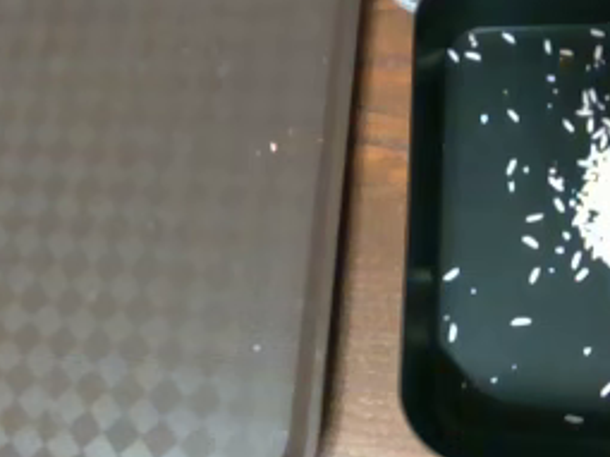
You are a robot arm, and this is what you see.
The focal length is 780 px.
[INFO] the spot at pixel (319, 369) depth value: 12.4 inches.
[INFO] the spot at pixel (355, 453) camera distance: 12.2 inches.
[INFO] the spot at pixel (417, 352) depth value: 11.9 inches.
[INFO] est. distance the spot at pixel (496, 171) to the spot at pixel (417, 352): 3.2 inches.
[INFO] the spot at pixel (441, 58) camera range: 12.9 inches.
